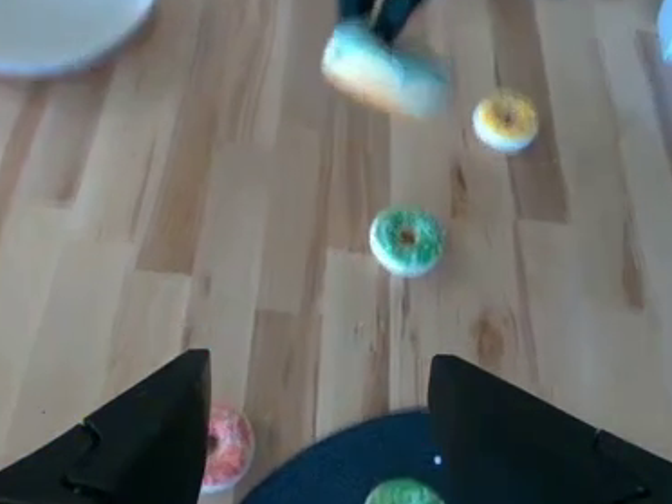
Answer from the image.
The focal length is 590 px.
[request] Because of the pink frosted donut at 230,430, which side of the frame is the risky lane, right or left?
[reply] Left
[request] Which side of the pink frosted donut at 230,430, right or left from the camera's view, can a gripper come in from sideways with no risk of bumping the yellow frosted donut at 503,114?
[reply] Left
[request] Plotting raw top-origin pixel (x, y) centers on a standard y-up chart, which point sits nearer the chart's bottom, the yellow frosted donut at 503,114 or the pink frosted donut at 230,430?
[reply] The yellow frosted donut
